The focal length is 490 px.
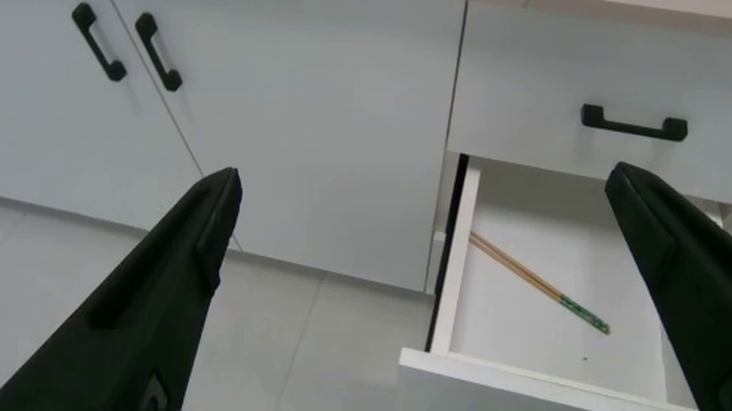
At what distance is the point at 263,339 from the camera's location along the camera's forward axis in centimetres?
105.4

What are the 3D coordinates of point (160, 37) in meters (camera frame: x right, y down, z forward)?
(-0.249, -0.205, 0.601)

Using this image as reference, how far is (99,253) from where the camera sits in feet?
3.937

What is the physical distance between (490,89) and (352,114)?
17.6cm

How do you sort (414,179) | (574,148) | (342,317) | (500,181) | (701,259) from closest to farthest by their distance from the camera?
(701,259) → (574,148) → (414,179) → (500,181) → (342,317)

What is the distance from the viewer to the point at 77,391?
2.77 inches

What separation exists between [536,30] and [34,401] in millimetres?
465

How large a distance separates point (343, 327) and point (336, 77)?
25.47 inches

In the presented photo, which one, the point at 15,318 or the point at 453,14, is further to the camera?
the point at 15,318

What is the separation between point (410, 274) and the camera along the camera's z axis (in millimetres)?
890

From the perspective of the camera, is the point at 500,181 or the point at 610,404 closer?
the point at 610,404

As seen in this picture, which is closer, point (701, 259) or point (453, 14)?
point (701, 259)

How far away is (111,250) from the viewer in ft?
3.941

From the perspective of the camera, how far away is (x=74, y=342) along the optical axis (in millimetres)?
78

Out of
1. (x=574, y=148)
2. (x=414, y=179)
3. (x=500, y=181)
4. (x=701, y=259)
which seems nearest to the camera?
(x=701, y=259)

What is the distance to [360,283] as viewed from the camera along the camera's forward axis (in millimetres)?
1111

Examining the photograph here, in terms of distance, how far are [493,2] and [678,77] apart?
0.192 metres

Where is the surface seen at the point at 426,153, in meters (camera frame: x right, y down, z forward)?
(0.079, -0.068, 0.618)

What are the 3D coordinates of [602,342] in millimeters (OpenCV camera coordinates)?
(328, 189, 642)

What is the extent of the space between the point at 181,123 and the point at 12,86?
0.955 feet

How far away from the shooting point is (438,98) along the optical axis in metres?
0.540

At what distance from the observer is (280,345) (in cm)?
104.3

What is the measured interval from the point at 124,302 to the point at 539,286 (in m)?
0.676
